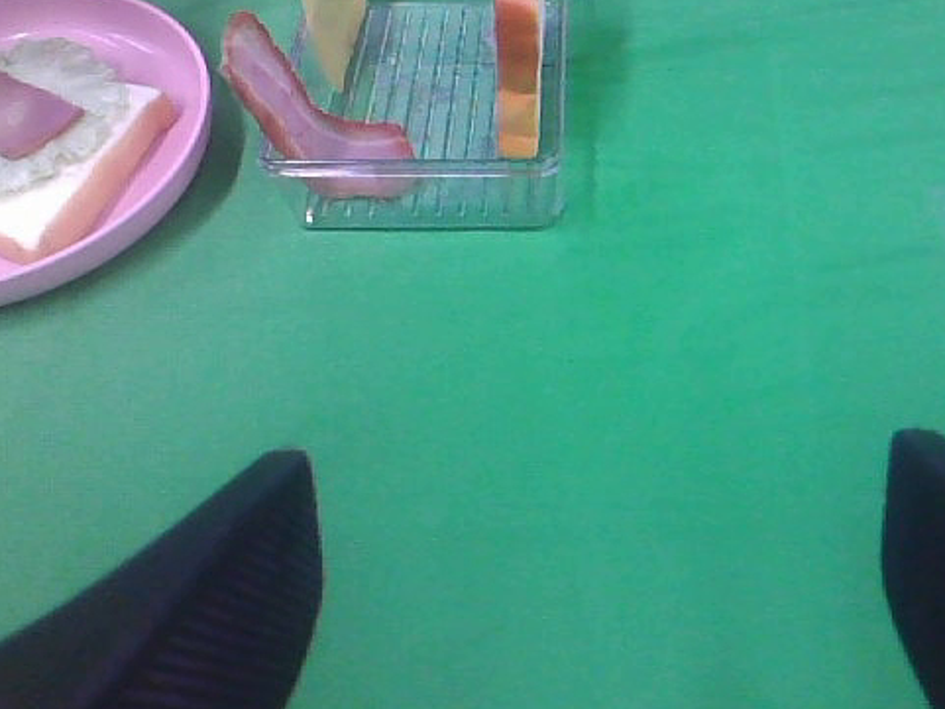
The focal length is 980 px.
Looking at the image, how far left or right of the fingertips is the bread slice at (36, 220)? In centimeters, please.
left by 23.7 centimeters
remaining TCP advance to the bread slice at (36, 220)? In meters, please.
0.317 meters
